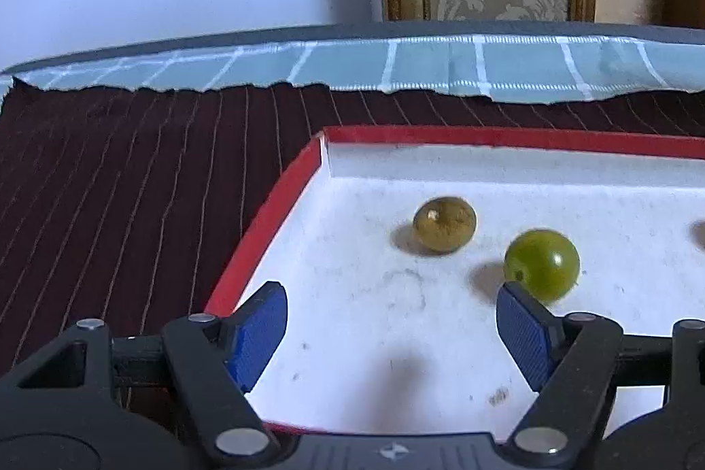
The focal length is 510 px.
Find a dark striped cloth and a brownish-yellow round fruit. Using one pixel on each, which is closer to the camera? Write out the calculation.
Dark striped cloth: at (112, 203), depth: about 31.1 cm
Brownish-yellow round fruit: at (444, 222), depth: about 24.3 cm
Comparison: 24.3 < 31.1
Closer: brownish-yellow round fruit
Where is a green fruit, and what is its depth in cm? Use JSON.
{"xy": [542, 258], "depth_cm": 20.8}
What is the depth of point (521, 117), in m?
0.379
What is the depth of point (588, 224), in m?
0.265
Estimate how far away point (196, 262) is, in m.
0.260
